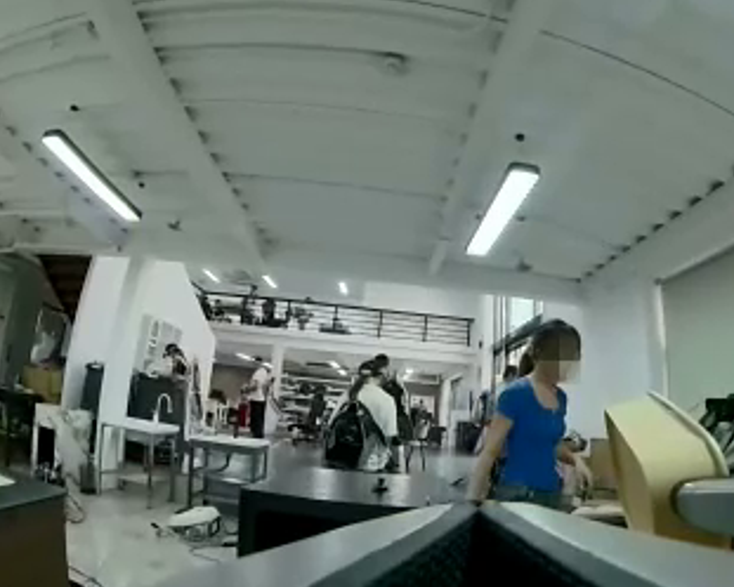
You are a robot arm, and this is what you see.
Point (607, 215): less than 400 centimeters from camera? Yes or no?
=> yes
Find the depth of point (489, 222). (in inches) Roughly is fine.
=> 92
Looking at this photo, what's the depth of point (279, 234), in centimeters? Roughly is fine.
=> 383
